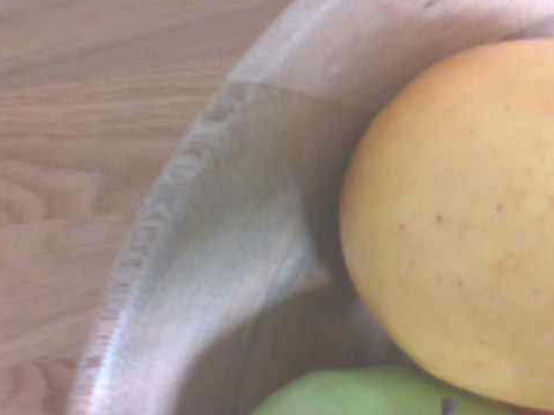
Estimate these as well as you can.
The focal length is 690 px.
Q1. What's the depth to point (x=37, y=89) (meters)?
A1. Estimated at 0.220 meters.

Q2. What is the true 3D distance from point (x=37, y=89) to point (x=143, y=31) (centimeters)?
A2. Approximately 3.9 centimeters.

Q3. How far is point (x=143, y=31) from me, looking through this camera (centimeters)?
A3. It's 21.9 centimeters away.

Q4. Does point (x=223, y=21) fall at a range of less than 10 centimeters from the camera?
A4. no

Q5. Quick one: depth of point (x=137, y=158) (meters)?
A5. Point (x=137, y=158) sits about 0.221 meters away.

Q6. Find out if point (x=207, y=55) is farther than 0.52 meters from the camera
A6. no

